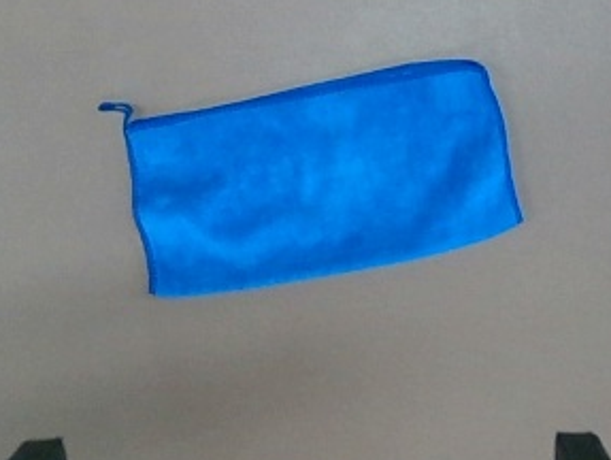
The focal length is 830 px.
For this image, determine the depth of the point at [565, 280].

Approximately 64.4 cm.

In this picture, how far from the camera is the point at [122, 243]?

About 66.1 cm from the camera.

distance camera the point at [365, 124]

That's 63.5 cm.

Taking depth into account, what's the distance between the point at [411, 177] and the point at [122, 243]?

Straight line: 23.2 cm.

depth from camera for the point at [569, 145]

63.0 cm, roughly.

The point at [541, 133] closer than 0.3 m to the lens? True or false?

False.

